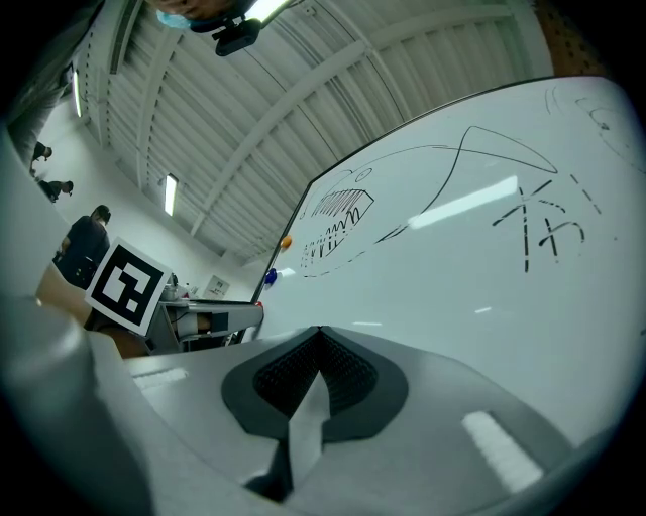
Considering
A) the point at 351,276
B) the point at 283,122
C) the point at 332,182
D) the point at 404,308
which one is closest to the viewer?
the point at 404,308

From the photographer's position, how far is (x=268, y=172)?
1.684 metres

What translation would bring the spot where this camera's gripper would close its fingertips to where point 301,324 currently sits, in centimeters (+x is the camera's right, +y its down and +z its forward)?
(-1.3, 1.8, 3.8)

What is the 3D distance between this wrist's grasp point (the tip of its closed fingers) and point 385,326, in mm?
52

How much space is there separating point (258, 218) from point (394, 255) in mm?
2564

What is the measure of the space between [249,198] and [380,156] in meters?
2.240

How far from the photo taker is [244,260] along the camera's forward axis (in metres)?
3.576

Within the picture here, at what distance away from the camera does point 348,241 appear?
0.172m

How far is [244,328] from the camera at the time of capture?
16.2 cm

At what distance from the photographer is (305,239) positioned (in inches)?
9.85

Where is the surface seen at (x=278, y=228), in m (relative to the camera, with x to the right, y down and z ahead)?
(-0.721, -0.425, 2.474)

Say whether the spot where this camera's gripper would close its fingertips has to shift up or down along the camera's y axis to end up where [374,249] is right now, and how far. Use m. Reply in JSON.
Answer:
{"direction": "up", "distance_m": 0.057}

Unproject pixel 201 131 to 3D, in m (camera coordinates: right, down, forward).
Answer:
(-1.495, -1.528, 1.288)

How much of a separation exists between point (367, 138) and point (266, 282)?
156.2 centimetres

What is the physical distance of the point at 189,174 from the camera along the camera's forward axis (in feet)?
5.987

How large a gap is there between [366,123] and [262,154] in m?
1.152

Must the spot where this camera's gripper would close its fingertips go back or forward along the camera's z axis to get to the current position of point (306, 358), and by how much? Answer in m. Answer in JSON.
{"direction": "back", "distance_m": 0.020}

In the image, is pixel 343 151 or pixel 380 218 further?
pixel 343 151

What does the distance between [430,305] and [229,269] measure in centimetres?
381.9

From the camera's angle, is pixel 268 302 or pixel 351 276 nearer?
pixel 351 276

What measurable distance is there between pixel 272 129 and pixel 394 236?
178.2cm

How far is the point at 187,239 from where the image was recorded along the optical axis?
2.757 meters

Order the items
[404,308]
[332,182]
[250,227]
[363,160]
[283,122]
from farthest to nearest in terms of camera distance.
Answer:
[250,227], [283,122], [332,182], [363,160], [404,308]

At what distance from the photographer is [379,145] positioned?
0.290 metres

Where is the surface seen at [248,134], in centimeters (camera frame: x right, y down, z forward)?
(-77.7, -128.3, 129.9)

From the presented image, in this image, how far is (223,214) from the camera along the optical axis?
2.426 m

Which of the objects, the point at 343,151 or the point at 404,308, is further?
the point at 343,151
